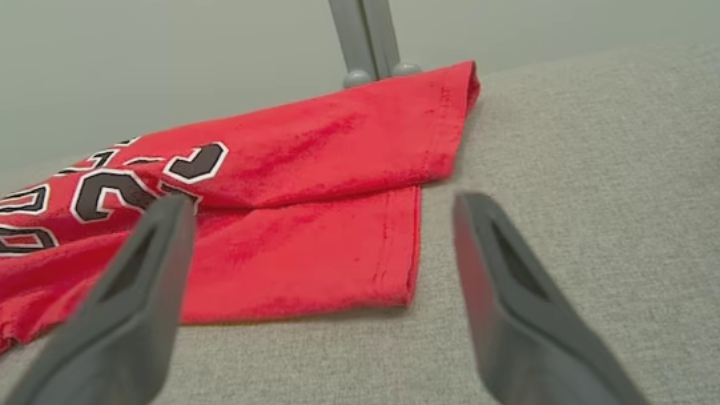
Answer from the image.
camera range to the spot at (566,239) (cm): 33.9
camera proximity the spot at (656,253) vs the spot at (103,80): spot at (656,253)
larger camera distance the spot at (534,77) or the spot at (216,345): spot at (534,77)
